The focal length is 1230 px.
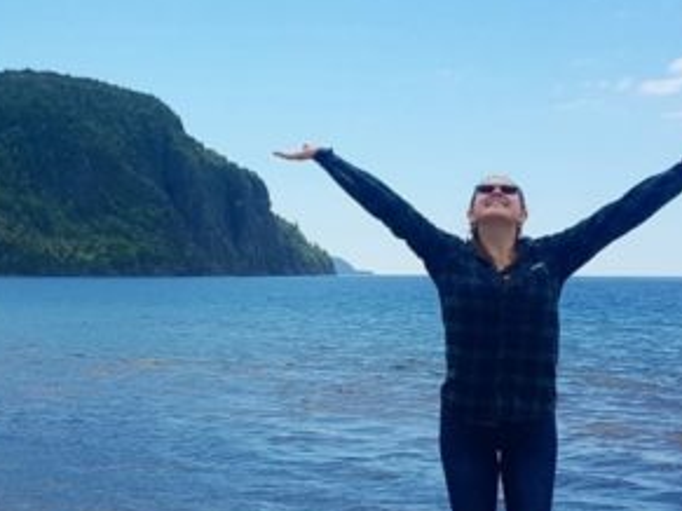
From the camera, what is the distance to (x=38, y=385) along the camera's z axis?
44.5m

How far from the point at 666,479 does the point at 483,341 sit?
20.4m

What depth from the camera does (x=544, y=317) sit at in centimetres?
776

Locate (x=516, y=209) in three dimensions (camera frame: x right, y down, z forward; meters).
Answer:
(1.11, -0.28, 8.16)

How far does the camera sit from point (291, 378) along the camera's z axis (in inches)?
2016

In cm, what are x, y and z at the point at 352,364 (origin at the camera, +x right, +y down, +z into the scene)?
(46, 533, 6004)

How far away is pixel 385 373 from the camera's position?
5485cm

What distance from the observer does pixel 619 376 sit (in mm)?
53331

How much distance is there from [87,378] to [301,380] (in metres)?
8.66

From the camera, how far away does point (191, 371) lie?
5326cm

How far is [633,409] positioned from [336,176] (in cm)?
3402

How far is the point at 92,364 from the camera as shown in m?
55.3

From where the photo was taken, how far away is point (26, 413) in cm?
3556

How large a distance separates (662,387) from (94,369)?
23228 millimetres

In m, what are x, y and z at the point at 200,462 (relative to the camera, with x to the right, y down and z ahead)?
(-3.20, 4.71, 27.54)

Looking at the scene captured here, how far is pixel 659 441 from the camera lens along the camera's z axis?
108ft

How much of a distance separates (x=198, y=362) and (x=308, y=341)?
21566 millimetres
